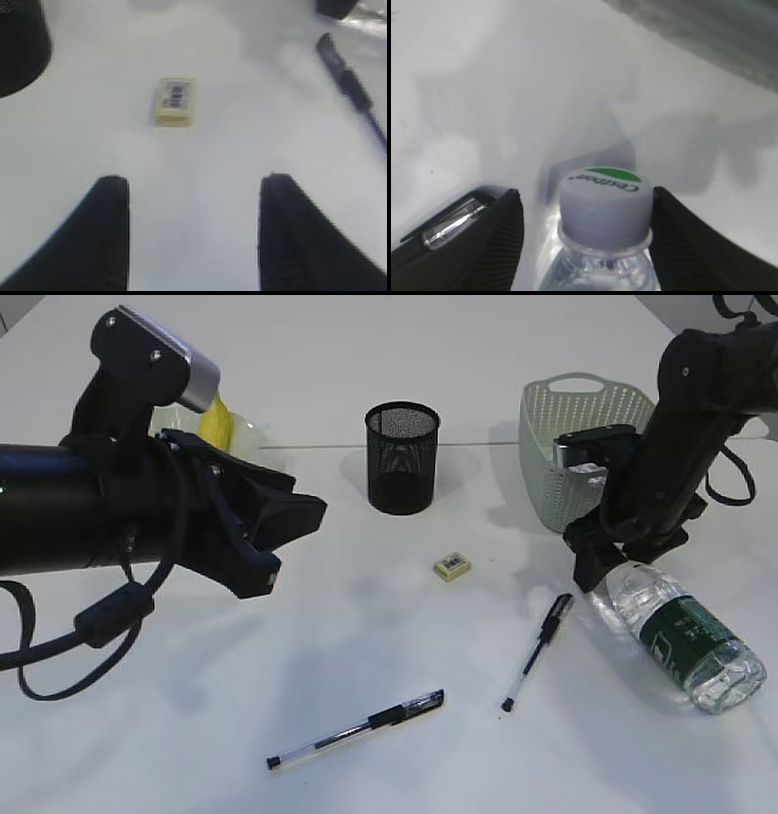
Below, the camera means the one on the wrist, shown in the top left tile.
would 0.5 meters of forward travel leave the gripper short of the yellow eraser @ <174, 102> Answer: no
